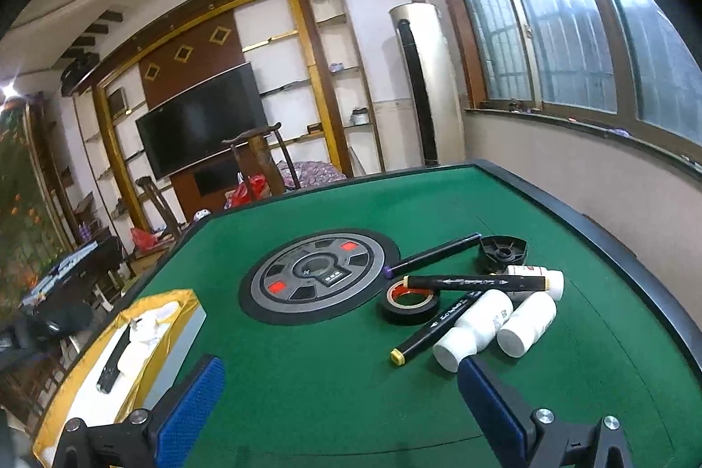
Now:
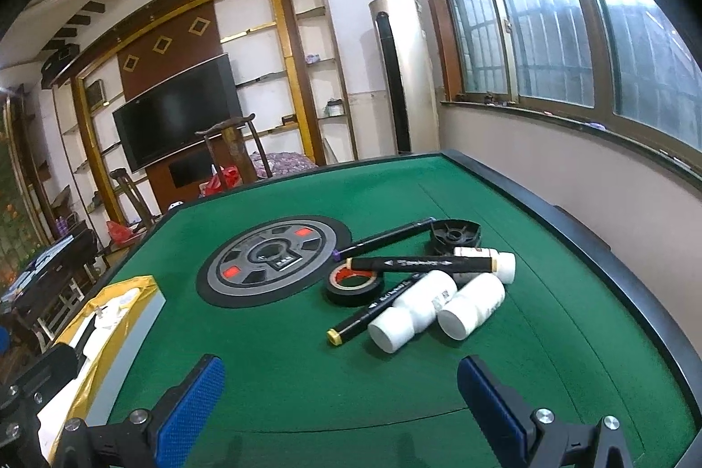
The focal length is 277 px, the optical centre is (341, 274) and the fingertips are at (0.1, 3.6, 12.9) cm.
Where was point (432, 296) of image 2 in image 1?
[493, 316]
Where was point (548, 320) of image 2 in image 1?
[592, 336]
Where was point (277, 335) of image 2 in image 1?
[334, 354]
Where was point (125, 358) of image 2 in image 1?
[166, 377]
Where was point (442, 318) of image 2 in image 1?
[501, 336]
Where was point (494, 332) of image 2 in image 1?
[544, 349]
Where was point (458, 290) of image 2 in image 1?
[515, 309]
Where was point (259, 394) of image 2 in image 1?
[321, 415]
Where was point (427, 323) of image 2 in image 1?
[487, 341]
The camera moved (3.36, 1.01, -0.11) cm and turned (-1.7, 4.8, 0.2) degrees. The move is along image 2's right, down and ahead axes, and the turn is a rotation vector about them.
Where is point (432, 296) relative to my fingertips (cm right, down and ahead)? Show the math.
In image 1: (493, 316)
Lens distortion: too large to triangulate
Depth by eye ~ 21.0 cm
Right of the camera ~ 7.2 cm
Down from the camera ~ 1.8 cm
Offset = (right, down, depth) - fingertips = (7.2, 1.8, 21.0) - (0.1, 3.6, 12.9) = (7.1, -1.8, 8.1) cm
Would closing now pinch that exact spot? no
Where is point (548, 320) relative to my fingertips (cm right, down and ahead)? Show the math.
In image 1: (592, 336)
Lens distortion: too large to triangulate
Depth by eye ~ 19.5 cm
Right of the camera ~ 18.6 cm
Down from the camera ~ 4.2 cm
Offset = (right, down, depth) - fingertips = (18.6, 4.2, 19.5) - (0.1, 3.6, 12.9) = (18.5, 0.6, 6.6) cm
Would closing now pinch that exact spot? no
